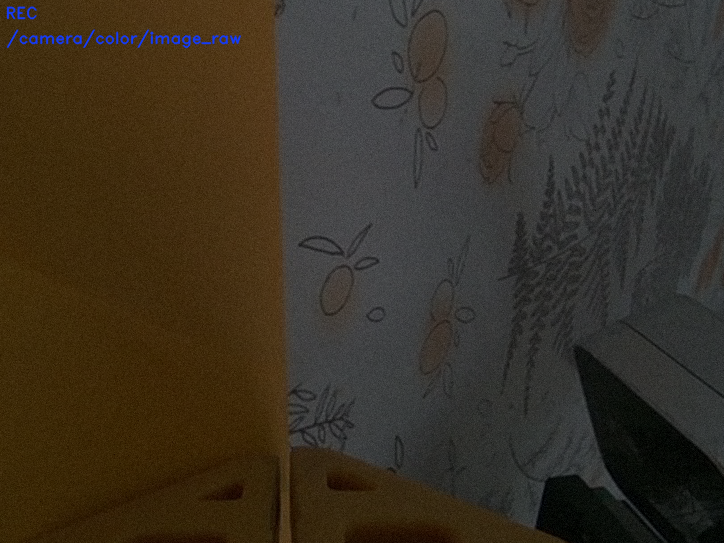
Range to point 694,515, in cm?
14
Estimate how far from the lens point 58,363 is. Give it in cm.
6
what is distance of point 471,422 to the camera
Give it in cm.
18
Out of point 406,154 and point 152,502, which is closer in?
point 152,502
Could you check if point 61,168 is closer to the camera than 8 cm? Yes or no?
yes
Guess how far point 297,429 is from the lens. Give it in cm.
11
